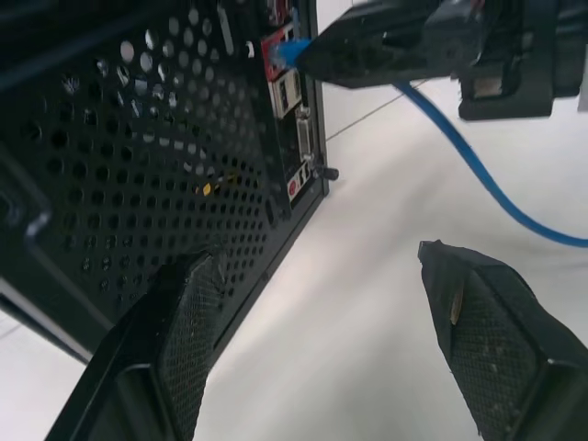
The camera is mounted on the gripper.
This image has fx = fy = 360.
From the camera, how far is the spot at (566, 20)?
0.106 meters.
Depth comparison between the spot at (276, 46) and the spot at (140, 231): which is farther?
The spot at (276, 46).
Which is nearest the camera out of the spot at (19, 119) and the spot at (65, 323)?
The spot at (19, 119).
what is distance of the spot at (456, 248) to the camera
0.089 meters.
